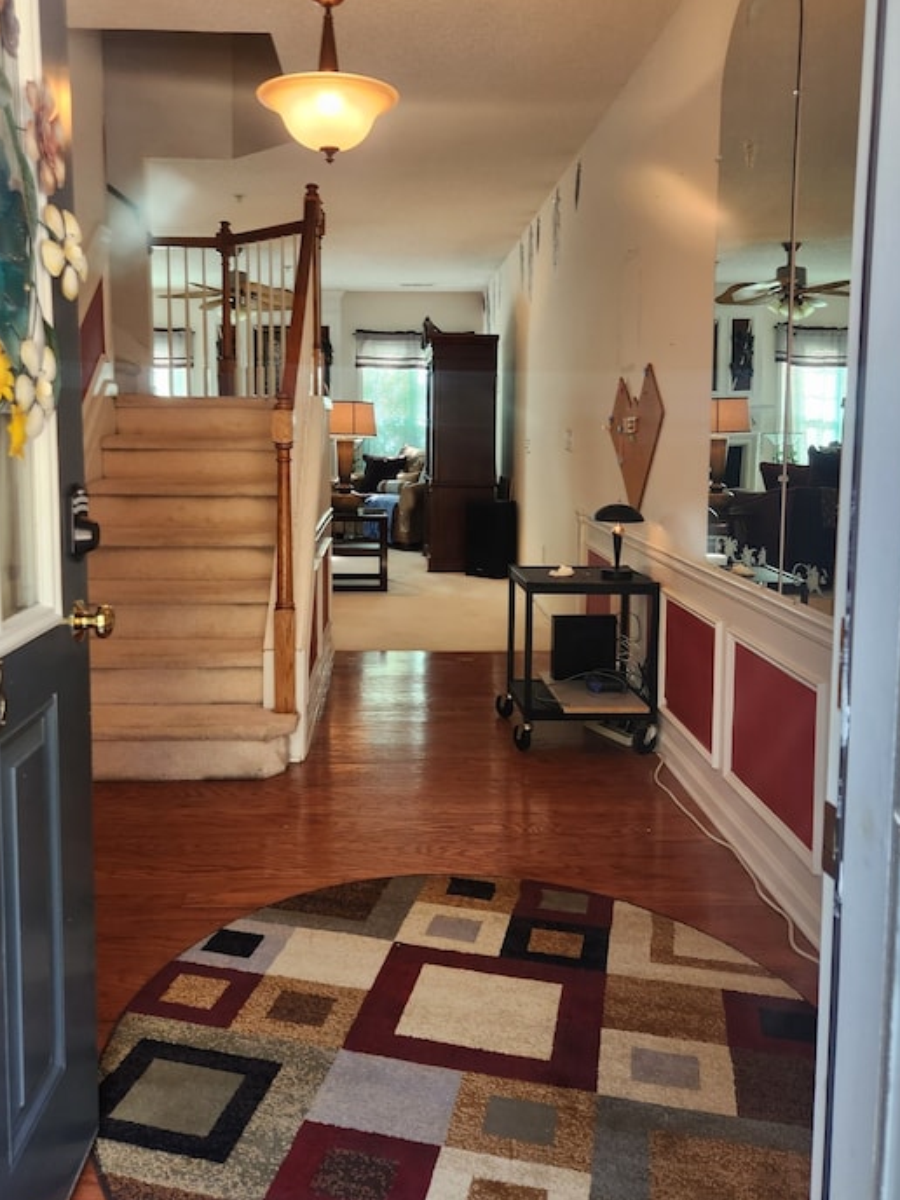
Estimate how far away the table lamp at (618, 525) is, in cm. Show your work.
Opposite edges: (609, 504), (629, 573)
Physical size ≈ 27.8 cm
Apparent size = √((629 − 609)² + (573 − 504)²) = 72 px
Focal length ≈ 910 px
Distance = focal length × physical size ÷ apparent size = 910 × 27.8 ÷ 72 = 351.4 cm
